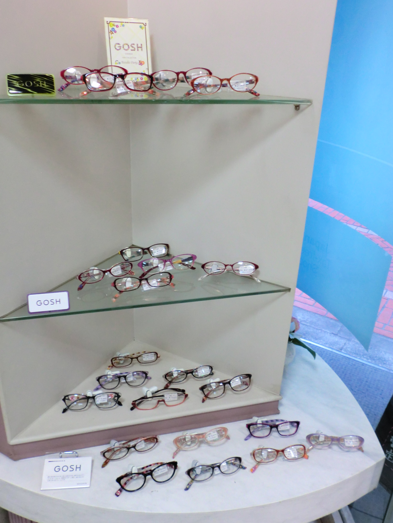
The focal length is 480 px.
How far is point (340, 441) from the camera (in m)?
1.117
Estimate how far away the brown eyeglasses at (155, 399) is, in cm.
117.2
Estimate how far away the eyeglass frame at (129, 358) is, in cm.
130.8
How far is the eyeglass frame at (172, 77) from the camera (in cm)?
97.9
